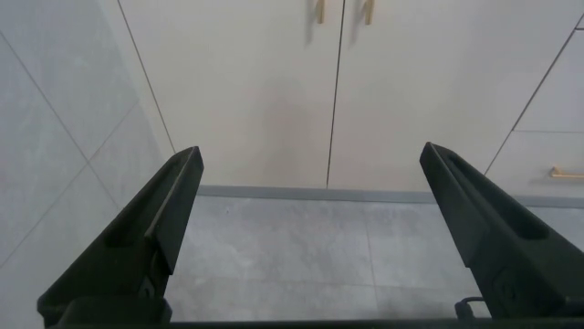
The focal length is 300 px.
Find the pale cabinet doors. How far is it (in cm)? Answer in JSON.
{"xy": [265, 92], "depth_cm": 66.7}
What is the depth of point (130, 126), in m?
0.65
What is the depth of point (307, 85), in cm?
65.1
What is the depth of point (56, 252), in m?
0.47
